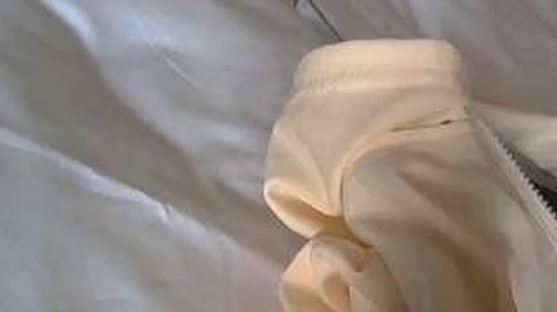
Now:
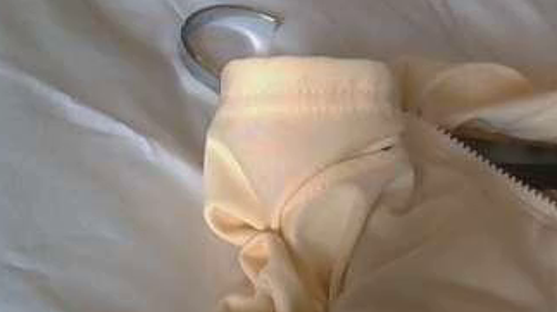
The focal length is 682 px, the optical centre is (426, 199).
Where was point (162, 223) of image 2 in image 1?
[178, 284]
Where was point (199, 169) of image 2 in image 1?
[208, 232]
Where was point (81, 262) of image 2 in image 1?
out of view
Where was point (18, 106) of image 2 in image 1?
[47, 181]
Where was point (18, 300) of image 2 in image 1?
out of view
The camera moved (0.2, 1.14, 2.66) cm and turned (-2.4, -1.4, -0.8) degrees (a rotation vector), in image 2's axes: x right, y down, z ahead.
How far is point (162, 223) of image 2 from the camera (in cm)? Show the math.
Same point in image 1: (178, 284)
Lens distortion: small
Without the rotation = (178, 284) rotated by (2.4, 1.4, 0.8) degrees = (197, 251)
Parallax in x = 197 − 162 = 35 px
Pixels from centre = 197 − 426 = -229 px
Depth = (focal length × move right − pixels from centre × move ahead) / parallax = (682 × 0.2 − (-229) × 2.66) / 35 = (136.4 − (-609.14)) / 35 = 745.54 / 35 = 21.3 cm
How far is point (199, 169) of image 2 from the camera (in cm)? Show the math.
Same point in image 1: (208, 232)
Lens distortion: small
Without the rotation = (208, 232) rotated by (2.4, 1.4, 0.8) degrees = (226, 200)
Parallax in y = 200 − 169 = 31 px
Pixels from centre = 200 − 199 = 1 px
Depth = (focal length × move down − pixels from centre × move ahead) / parallax = (682 × 1.14 − 1 × 2.66) / 31 = (777.48 − 2.66) / 31 = 774.82 / 31 = 25.0 cm
